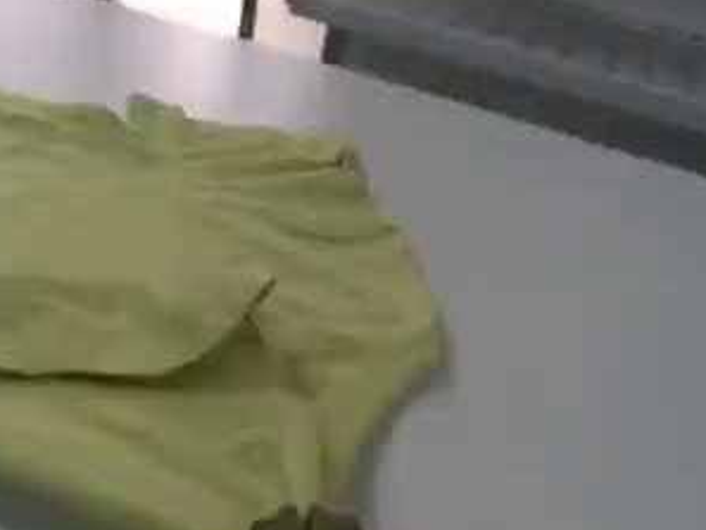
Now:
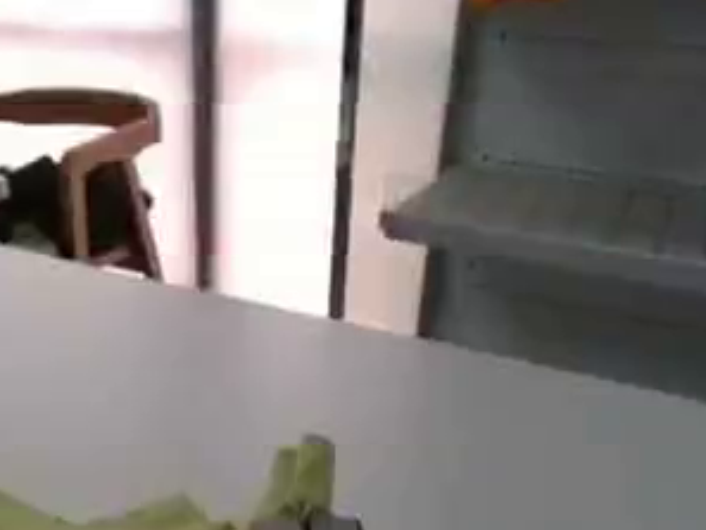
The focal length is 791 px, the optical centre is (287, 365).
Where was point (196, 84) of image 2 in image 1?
out of view
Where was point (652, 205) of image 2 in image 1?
[529, 15]
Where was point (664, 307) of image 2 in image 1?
[526, 117]
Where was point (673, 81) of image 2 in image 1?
out of view
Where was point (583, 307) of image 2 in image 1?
hidden
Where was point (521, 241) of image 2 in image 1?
[412, 28]
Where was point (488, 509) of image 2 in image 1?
[371, 163]
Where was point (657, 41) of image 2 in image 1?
out of view
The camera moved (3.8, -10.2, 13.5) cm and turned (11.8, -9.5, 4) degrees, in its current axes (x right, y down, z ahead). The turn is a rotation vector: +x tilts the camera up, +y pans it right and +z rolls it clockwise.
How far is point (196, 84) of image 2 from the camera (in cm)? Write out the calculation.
In image 1: out of view, so can't triangulate
Estimated depth ≈ 186.9 cm
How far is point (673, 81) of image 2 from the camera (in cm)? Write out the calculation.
In image 1: out of view, so can't triangulate
Estimated depth ≈ 120.7 cm
